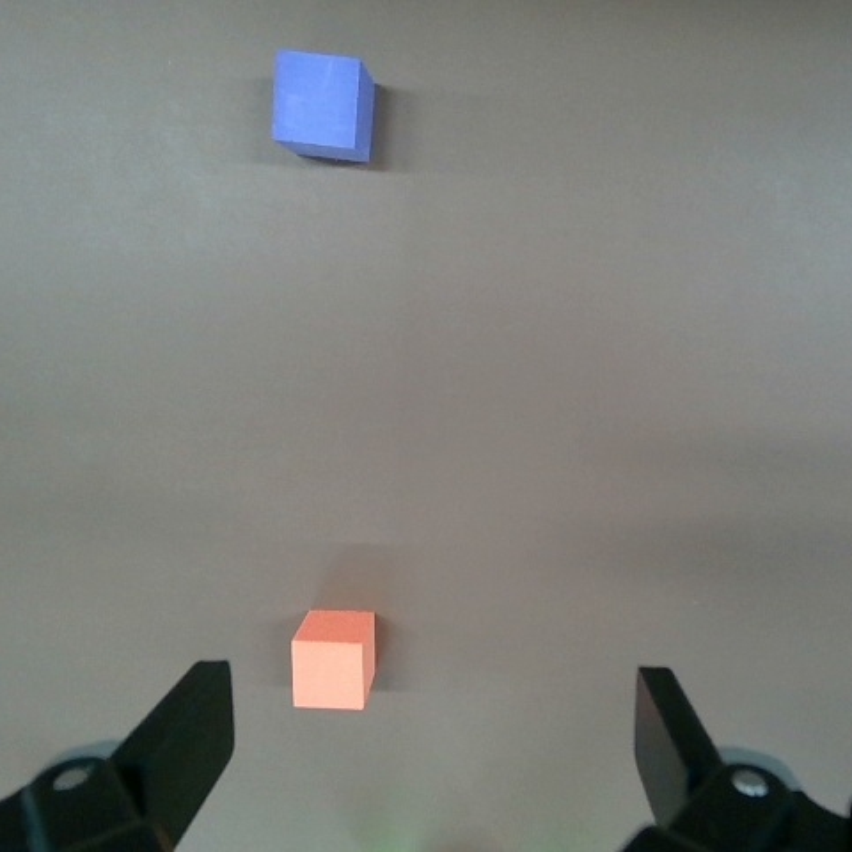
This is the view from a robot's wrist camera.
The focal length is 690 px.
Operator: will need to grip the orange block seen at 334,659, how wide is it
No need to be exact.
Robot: 3 inches
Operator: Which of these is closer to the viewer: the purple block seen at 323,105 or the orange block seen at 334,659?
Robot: The purple block
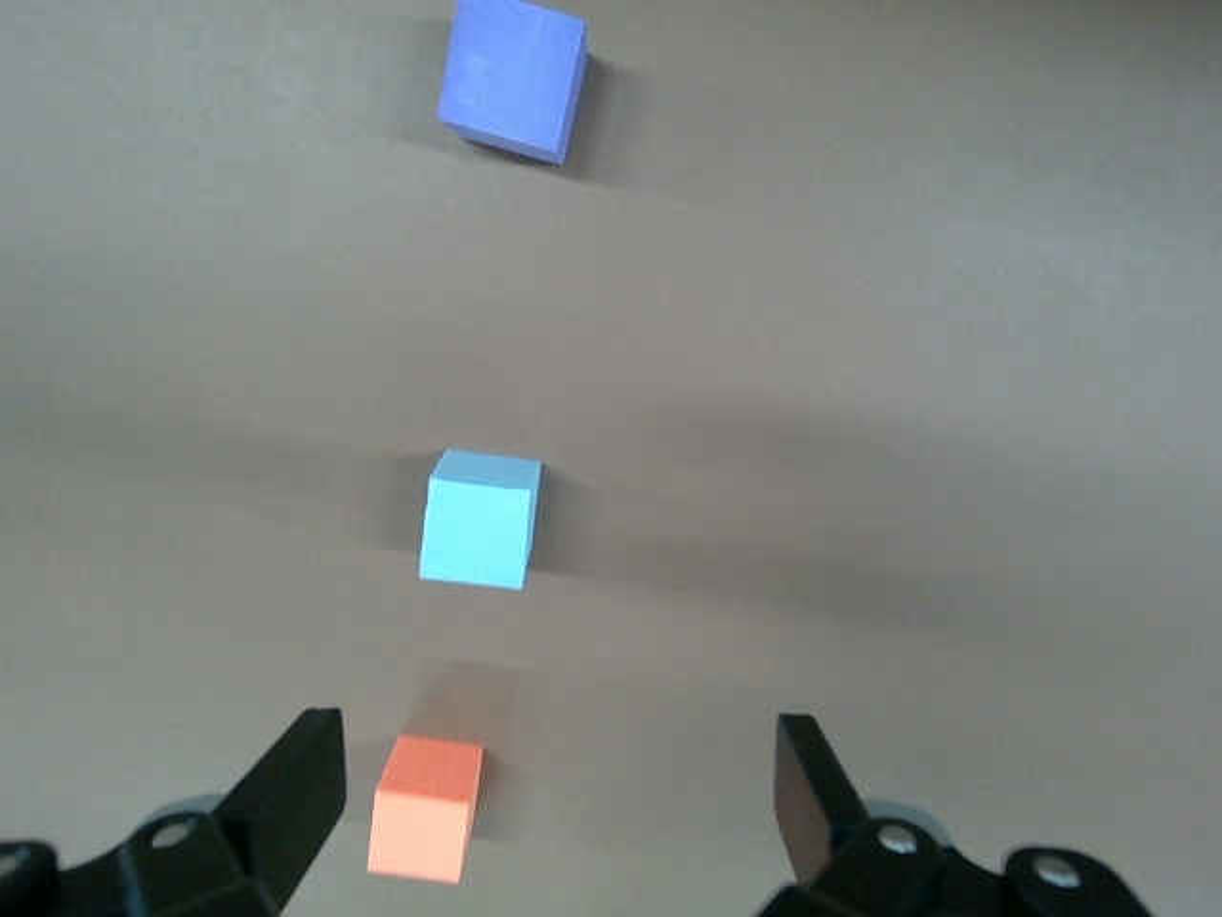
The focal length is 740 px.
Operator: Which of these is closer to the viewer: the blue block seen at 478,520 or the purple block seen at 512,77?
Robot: The purple block
